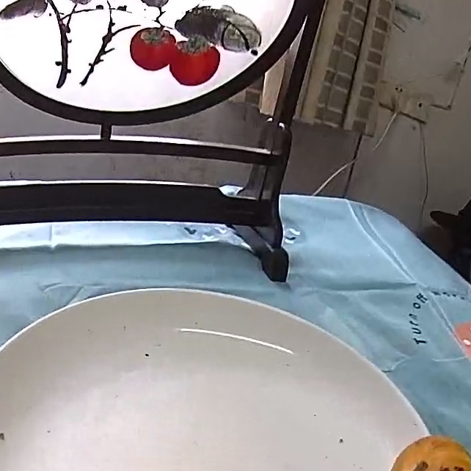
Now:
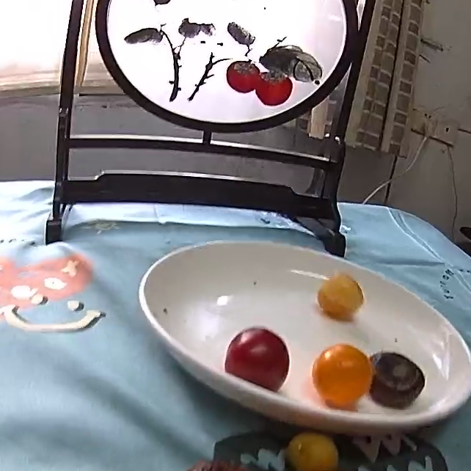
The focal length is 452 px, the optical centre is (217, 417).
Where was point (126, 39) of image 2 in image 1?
[1, 13]
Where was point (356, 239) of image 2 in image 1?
[303, 251]
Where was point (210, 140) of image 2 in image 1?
[111, 135]
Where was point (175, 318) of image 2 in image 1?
[15, 447]
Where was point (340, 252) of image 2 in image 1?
[281, 274]
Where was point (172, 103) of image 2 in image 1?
[60, 91]
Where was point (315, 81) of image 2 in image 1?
[251, 51]
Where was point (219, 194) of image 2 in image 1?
[128, 203]
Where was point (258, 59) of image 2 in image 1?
[174, 25]
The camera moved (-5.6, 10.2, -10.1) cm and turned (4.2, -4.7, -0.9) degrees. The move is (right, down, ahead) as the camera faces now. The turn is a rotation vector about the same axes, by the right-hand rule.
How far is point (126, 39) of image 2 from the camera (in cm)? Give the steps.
In image 1: (1, 13)
Lens distortion: too large to triangulate
Depth ≈ 38.2 cm
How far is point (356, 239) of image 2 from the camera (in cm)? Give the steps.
In image 1: (303, 251)
Lens distortion: too large to triangulate
Depth ≈ 58.1 cm
